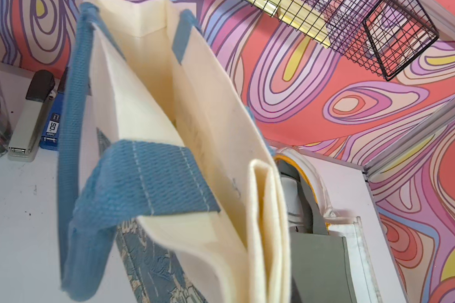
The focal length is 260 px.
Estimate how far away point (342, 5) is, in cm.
51.4
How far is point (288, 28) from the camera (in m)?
0.55
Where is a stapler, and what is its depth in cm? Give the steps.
Location: (31, 117)
Edges: (18, 161), (49, 71)
Size in the image = √((49 − 18)² + (161 − 71)²) = 95 px
Physical size ≈ 15.4 cm
Distance = focal length × physical size ÷ size in the image = 260 × 15.4 ÷ 95 = 42.1 cm
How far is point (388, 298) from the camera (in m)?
0.64
